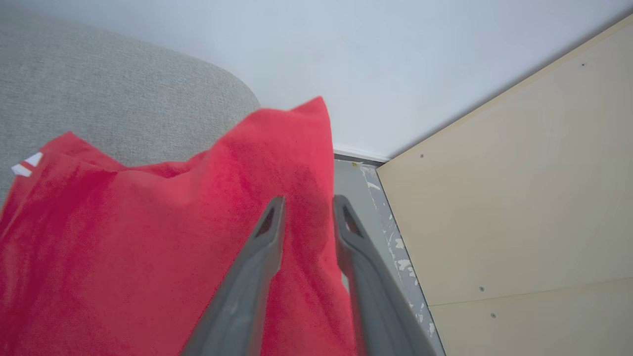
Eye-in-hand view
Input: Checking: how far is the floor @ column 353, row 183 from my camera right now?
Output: 906 mm.
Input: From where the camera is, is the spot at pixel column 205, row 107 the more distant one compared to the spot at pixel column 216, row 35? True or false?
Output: False.
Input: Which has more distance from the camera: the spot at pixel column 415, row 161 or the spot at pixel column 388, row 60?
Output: The spot at pixel column 415, row 161.
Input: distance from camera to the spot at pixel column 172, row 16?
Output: 354 mm.
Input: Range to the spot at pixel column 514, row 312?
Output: 657 mm.
